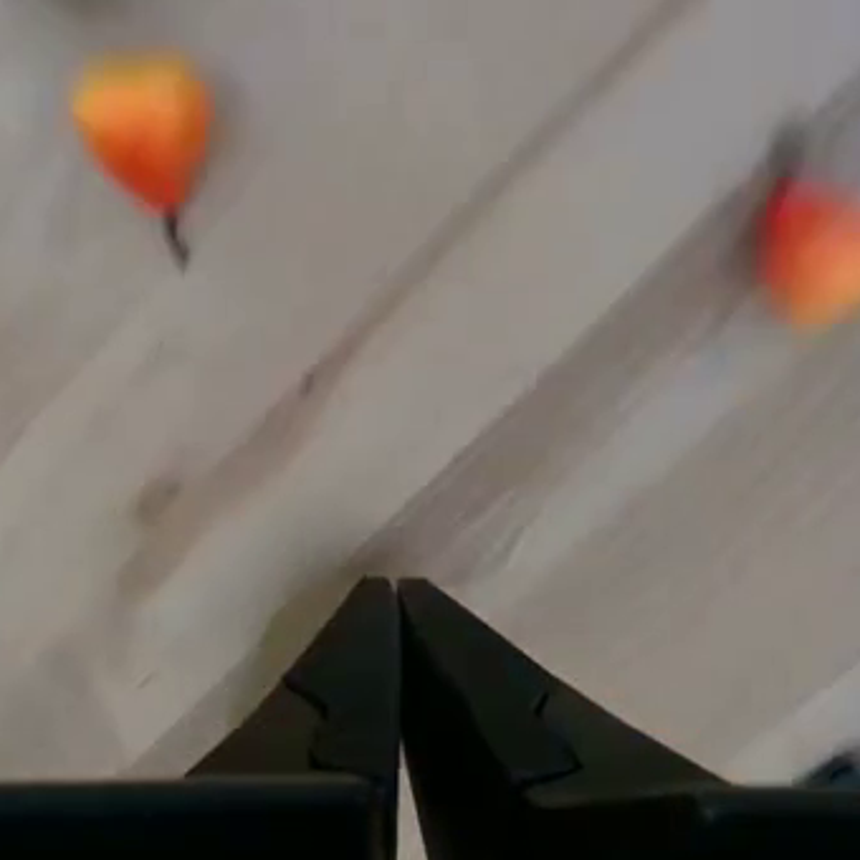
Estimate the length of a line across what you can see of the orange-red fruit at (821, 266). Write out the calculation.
Real span ≈ 3.1 cm
Endpoints: (794, 321), (854, 201)
Span in pixels = sqrt((854 - 794)^2 + (321 - 201)^2) = 134 px
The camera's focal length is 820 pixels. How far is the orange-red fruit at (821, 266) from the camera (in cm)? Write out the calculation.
Distance = focal length * real span / span in pixels = 820 * 3.1 / 134 = 19.0 cm
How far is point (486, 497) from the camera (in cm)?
24.6
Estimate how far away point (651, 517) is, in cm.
24.6
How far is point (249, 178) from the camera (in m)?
0.22
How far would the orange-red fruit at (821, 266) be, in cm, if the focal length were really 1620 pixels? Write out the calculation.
Distance = focal length * real span / span in pixels = 1620 * 3.1 / 134 = 37.5 cm
